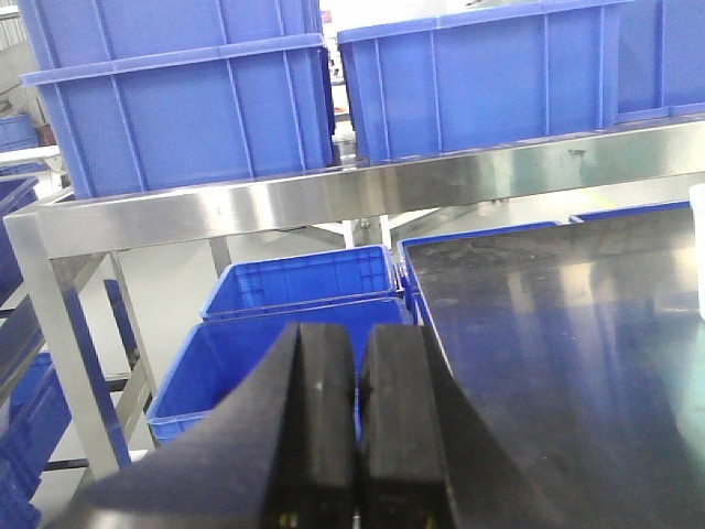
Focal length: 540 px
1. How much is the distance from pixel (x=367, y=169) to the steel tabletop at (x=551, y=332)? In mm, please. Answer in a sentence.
The real-world distance between pixel (x=367, y=169) and the steel tabletop at (x=551, y=332) is approximately 283 mm.
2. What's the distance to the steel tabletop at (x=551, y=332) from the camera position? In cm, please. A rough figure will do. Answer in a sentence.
The steel tabletop at (x=551, y=332) sits 43 cm from the camera.
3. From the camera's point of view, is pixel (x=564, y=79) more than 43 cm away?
yes
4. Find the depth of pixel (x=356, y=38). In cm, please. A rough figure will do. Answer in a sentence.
Relative to the camera, pixel (x=356, y=38) sits at a depth of 63 cm.
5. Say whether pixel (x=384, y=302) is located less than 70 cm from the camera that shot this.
no
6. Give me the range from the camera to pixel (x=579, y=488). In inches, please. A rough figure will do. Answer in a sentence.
Pixel (x=579, y=488) lies at roughly 11 in from the camera.
